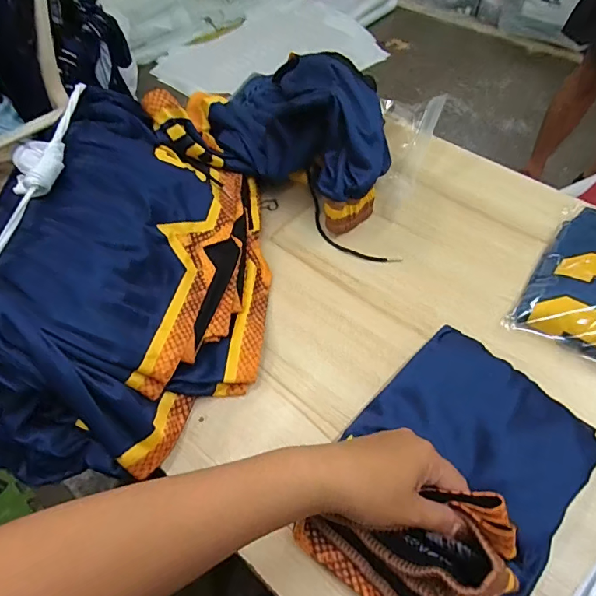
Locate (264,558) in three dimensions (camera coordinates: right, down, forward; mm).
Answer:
(-28, 223, 384)

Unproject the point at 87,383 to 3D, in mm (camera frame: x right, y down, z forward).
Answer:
(-181, 74, 384)

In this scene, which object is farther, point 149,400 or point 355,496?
point 149,400

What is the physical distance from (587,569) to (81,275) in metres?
0.506

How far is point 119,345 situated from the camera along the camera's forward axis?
0.415m

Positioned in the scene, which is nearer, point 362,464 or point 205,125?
point 362,464

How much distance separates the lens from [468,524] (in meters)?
0.325

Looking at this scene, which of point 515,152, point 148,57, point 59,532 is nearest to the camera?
point 59,532

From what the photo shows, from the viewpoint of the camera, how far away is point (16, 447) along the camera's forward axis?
16.44 inches

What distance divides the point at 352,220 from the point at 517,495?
35.5cm

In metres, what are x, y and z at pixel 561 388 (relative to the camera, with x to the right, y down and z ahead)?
(0.272, 0.094, 0.462)

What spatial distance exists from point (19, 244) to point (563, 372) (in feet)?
1.813

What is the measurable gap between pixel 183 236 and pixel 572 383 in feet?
1.466

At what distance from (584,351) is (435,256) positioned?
0.195 metres

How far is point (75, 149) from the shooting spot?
1.644ft

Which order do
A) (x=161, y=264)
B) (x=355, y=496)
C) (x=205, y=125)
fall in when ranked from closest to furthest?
(x=355, y=496), (x=161, y=264), (x=205, y=125)

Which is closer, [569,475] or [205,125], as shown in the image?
[569,475]

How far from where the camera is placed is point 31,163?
47.4 centimetres

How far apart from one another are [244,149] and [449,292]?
0.334m

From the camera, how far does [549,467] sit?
0.374 m

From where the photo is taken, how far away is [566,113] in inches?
57.02

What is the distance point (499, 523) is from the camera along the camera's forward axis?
316 millimetres

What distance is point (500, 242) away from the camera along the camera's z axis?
57.1cm
